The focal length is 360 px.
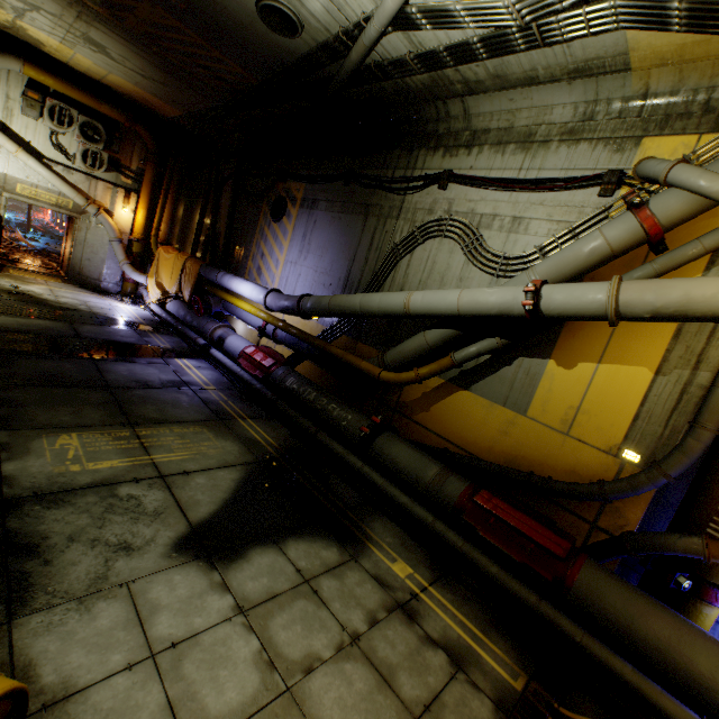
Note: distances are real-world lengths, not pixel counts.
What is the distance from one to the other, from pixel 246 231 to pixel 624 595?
13.2 m

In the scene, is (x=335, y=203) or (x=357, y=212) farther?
(x=335, y=203)

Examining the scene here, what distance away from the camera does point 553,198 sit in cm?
602

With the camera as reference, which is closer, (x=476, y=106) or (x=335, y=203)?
(x=476, y=106)

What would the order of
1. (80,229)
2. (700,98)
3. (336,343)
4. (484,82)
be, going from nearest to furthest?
(700,98) < (484,82) < (336,343) < (80,229)

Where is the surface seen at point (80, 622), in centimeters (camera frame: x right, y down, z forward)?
(-216, 204, 278)

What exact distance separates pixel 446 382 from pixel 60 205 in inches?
604

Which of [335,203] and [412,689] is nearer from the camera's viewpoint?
[412,689]

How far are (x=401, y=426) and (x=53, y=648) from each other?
5991 mm

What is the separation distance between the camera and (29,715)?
2.21 m

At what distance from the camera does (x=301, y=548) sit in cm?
427

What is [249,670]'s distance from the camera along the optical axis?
9.30ft

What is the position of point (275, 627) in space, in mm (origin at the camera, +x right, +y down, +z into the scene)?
(-753, 2412, 3236)

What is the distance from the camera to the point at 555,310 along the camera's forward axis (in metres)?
4.79

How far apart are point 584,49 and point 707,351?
4.41 metres

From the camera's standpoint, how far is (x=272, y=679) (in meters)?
2.82

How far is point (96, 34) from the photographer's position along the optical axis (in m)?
9.09

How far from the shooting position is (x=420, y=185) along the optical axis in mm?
7738

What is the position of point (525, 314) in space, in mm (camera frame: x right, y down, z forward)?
(2339, -642, 5074)

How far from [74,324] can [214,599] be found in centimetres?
928

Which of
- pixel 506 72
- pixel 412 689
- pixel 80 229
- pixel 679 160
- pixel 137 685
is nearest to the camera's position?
pixel 137 685

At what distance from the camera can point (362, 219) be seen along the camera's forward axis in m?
8.94

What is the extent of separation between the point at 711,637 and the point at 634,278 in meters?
4.17
